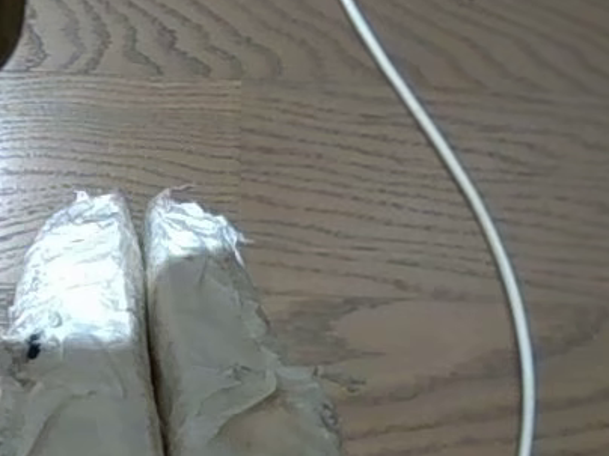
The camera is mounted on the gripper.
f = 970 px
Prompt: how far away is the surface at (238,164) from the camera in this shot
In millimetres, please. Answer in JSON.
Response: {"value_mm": 611}

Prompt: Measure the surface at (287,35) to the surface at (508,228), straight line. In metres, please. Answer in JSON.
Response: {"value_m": 0.183}

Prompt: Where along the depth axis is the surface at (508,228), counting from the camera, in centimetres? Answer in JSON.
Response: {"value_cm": 65.5}

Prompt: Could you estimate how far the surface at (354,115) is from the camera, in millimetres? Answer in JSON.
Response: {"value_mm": 633}

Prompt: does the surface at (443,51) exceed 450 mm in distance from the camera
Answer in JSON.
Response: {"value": true}

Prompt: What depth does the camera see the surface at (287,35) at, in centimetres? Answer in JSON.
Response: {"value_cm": 62.6}

